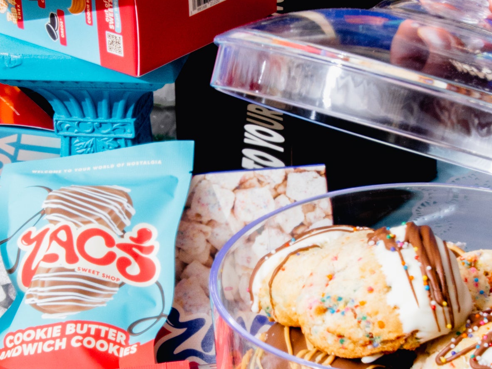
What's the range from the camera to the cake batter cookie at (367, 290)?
648 mm
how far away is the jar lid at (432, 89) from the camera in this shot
646 mm
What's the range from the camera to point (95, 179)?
851 mm
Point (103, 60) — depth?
909 mm
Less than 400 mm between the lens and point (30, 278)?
no
